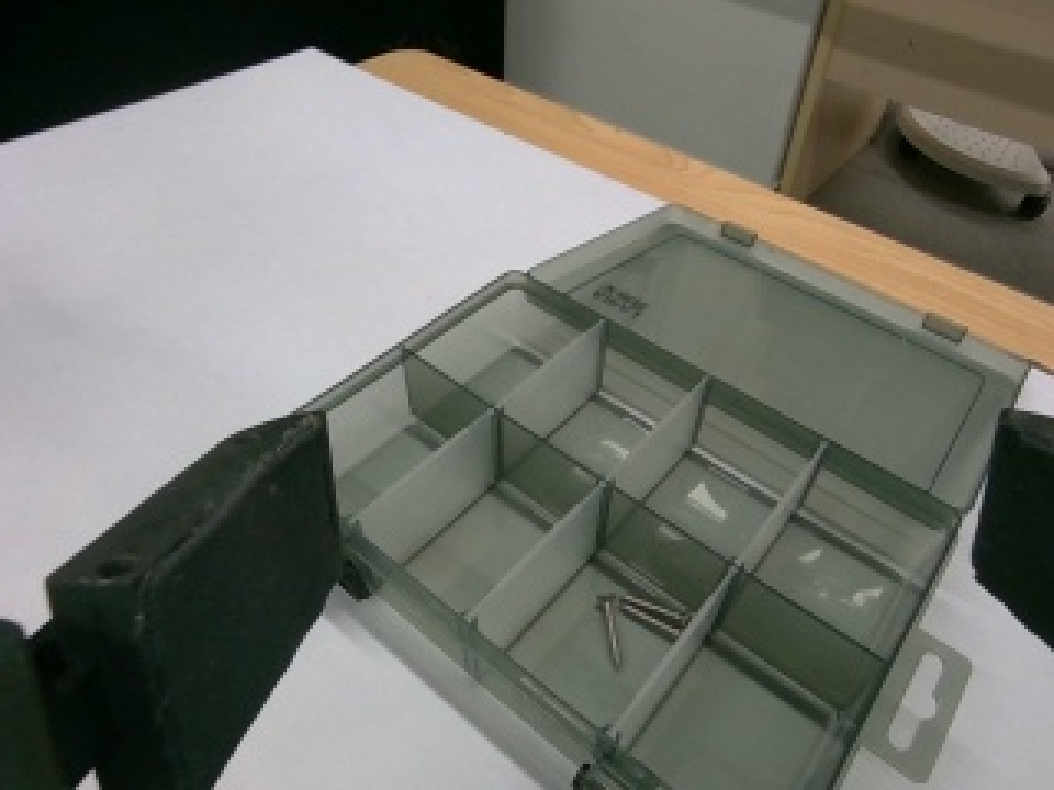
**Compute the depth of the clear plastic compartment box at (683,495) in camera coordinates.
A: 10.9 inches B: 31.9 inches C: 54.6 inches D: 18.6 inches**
A

